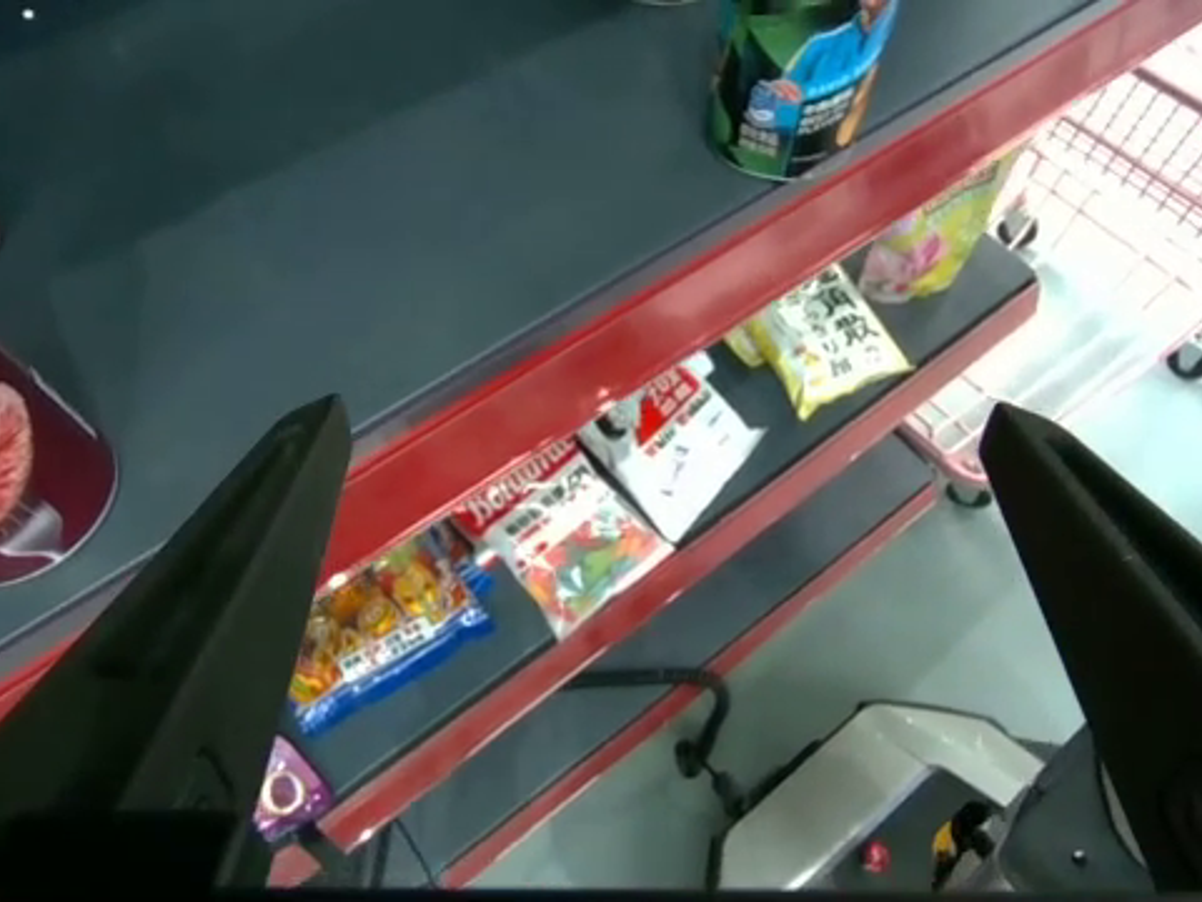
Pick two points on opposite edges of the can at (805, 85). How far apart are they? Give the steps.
True span: about 6.2 cm
Opposite edges: (717, 73), (869, 94)
Apparent span = sqrt((869 - 717)^2 + (94 - 73)^2) = 153 px
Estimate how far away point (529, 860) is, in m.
1.040
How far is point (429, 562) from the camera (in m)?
0.679
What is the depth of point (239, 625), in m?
0.087
